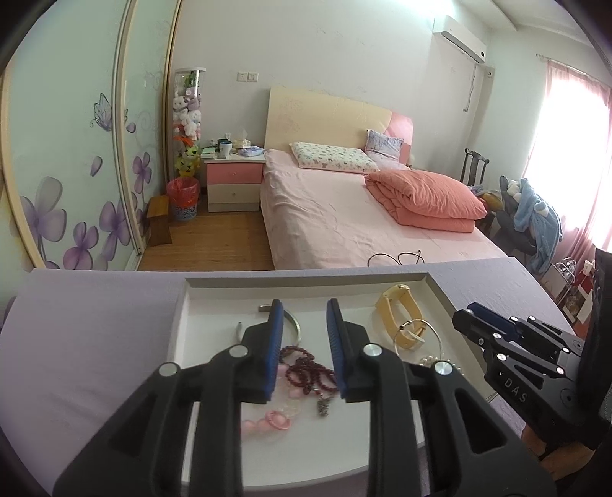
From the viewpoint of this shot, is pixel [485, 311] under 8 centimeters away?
No.
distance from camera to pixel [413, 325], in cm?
It's roughly 24.3 centimeters from the lens.
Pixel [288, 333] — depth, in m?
Somewhere near 0.235 meters.
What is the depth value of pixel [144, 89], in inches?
Depth: 38.3 inches.
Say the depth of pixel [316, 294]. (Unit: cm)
Maybe 27.8 centimeters.
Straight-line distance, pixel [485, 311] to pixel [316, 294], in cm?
Best guess: 18.9 centimeters.
